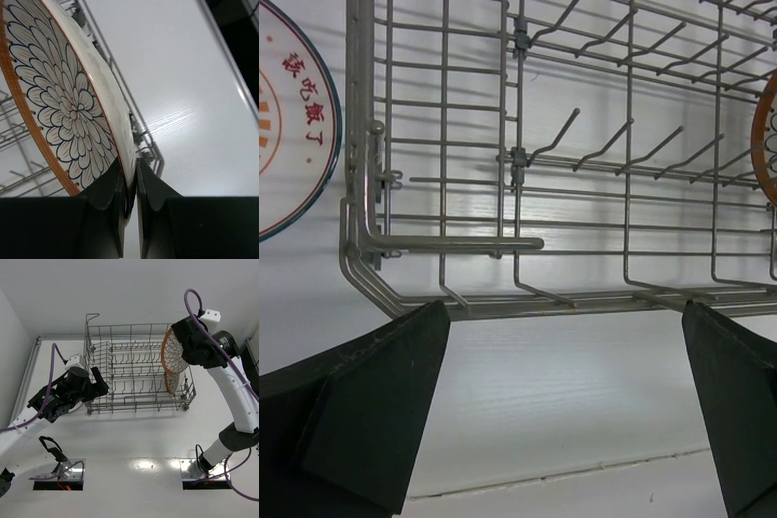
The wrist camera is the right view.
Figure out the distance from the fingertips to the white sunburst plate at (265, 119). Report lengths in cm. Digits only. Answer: 30.6
